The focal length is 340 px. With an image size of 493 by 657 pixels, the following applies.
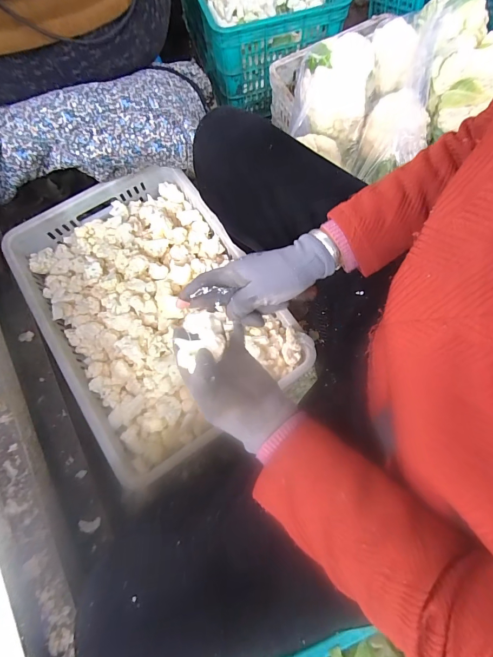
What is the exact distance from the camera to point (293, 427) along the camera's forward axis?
1.112 feet

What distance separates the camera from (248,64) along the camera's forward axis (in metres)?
0.836

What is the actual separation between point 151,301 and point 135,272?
7.5 cm

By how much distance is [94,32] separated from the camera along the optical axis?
518 mm

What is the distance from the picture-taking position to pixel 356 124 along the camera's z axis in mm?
604

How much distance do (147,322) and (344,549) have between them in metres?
0.445

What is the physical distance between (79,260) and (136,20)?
41.3 cm

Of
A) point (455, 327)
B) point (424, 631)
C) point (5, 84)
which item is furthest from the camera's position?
point (5, 84)

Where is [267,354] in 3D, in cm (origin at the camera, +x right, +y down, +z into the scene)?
(3.6, 3.9, 57.1)

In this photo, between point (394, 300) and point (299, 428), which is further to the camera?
point (299, 428)

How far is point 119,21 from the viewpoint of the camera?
0.516 m

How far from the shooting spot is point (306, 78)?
23.61 inches

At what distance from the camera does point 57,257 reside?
686 millimetres

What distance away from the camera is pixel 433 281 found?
0.655ft

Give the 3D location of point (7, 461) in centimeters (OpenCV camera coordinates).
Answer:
(-27.4, 15.0, 41.9)

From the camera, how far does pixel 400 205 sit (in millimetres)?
322

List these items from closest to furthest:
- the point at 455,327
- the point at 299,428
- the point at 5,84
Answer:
the point at 455,327 < the point at 299,428 < the point at 5,84

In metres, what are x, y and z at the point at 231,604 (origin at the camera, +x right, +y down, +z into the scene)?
(-0.011, 0.238, 0.316)

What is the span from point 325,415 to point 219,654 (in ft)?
0.720

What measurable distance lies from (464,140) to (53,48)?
2.011 ft

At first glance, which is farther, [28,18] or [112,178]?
[112,178]

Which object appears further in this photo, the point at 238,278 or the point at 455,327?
the point at 238,278

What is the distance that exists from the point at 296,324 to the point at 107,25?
55.4 centimetres
